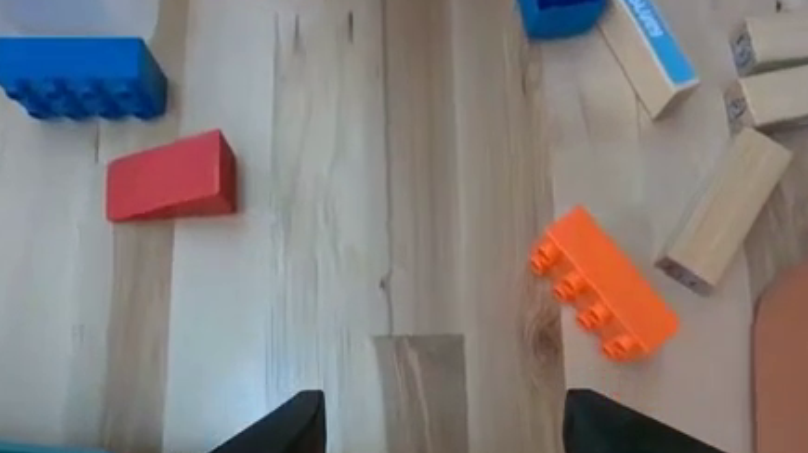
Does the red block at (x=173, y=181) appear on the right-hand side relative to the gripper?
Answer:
No.
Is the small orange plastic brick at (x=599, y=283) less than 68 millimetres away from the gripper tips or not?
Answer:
No.
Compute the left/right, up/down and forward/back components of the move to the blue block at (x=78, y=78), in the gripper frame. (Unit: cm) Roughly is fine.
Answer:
It's 14 centimetres to the left, 6 centimetres up and 18 centimetres forward in the gripper's frame.
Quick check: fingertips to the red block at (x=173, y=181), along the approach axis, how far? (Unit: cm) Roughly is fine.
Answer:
About 17 centimetres along the axis.
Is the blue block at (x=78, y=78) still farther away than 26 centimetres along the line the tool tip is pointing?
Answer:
No.
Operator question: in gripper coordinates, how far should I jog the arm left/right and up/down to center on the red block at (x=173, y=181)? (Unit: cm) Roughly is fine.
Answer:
The sideways and vertical offset from the gripper's axis to the red block at (x=173, y=181) is 10 centimetres to the left and 2 centimetres up.
